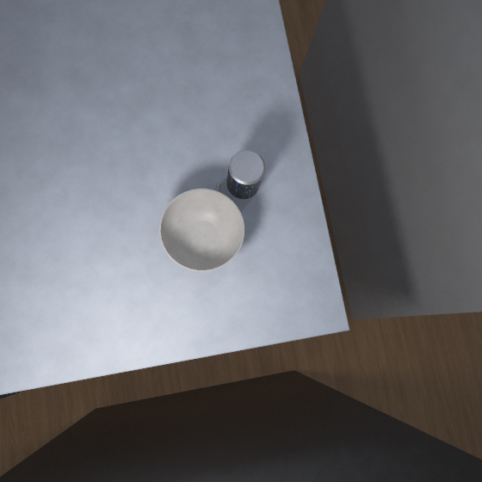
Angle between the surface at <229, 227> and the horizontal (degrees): 47
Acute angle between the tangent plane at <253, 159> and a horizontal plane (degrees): 1
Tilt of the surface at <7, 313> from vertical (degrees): 90
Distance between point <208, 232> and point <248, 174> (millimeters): 164
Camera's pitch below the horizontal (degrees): 78
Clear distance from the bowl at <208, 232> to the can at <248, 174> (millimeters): 28
